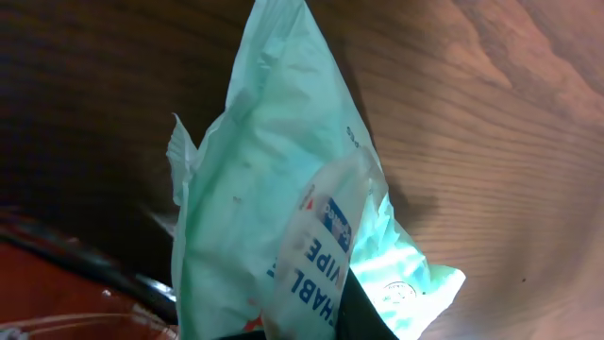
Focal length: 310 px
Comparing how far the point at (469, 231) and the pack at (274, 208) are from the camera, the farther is the point at (469, 231).
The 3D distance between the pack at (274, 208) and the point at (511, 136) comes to 4.5 inches.
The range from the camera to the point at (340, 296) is 2.7 inches.
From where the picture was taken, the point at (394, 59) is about 3.6 inches away.
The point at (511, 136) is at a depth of 5.3 inches.
